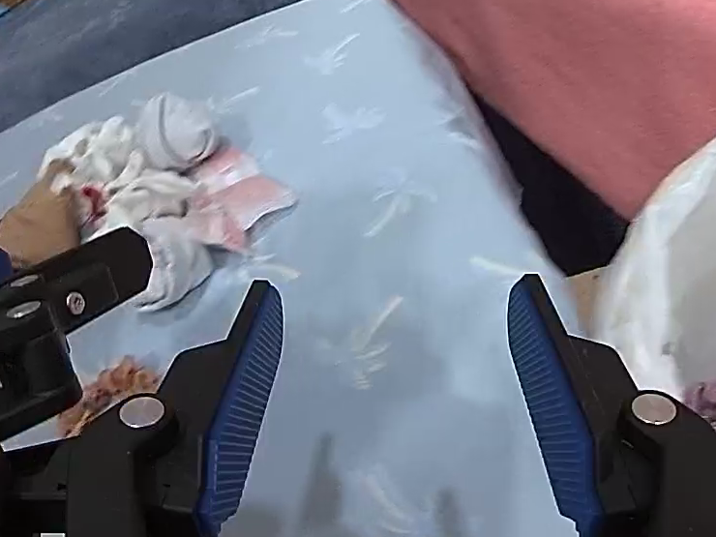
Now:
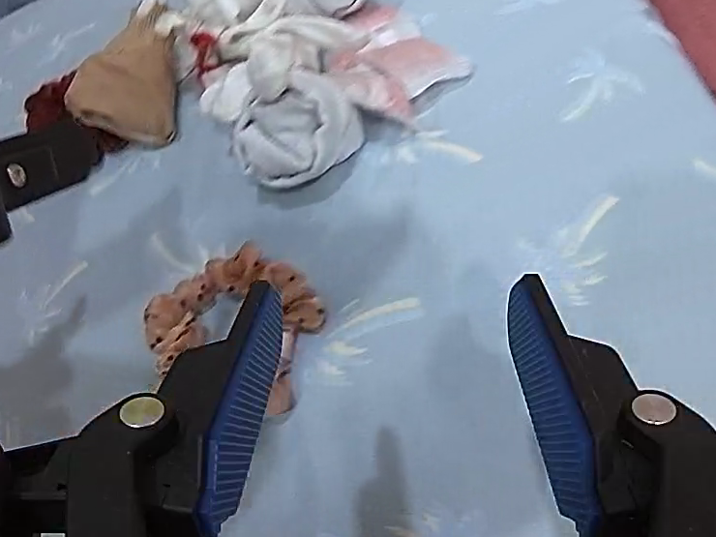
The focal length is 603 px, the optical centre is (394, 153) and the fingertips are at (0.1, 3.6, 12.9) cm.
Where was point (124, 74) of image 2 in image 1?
[34, 225]
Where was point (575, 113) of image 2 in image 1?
[376, 228]
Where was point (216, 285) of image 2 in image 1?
[107, 390]
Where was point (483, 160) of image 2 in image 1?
[300, 276]
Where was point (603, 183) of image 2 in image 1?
[394, 285]
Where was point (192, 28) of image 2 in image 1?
[80, 185]
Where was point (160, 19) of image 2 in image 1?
[55, 180]
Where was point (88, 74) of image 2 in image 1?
[8, 226]
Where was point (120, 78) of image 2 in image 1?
[31, 229]
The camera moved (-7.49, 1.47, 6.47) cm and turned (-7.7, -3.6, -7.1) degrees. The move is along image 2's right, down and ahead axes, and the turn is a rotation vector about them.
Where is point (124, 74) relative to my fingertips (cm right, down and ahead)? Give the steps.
In image 1: (34, 225)
Lens distortion: too large to triangulate
Depth ≈ 30.8 cm
Right of the camera ≈ -15.0 cm
Down from the camera ≈ -4.4 cm
From the fingertips = (right, down, depth) - fingertips = (-15.0, -4.4, 30.8) - (0.1, 3.6, 12.9) = (-15.1, -8.0, 17.9) cm
Would the fingertips close on that exact spot? no
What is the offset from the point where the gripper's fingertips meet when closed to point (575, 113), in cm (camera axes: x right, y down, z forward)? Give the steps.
In image 1: (376, 228)
Lens distortion: small
With the camera's turn undone = (376, 228) rotated by (7.7, 3.6, 7.1) degrees = (410, 146)
Parallax in x = 410 - 575 = -165 px
Pixels from centre = 410 - 394 = 16 px
Depth = (focal length × move right - pixels from centre × move ahead) / parallax = (603 × (-7.49) - 16 × 6.47) / (-165) = (-4516.47 - 103.52) / (-165) = -4619.99 / (-165) = 28.0 cm
Right of the camera ≈ 8.7 cm
Down from the camera ≈ -1.9 cm
From the fingertips = (right, down, depth) - fingertips = (8.7, -1.9, 28.0) - (0.1, 3.6, 12.9) = (8.6, -5.5, 15.1) cm
Would the fingertips close on that exact spot? no
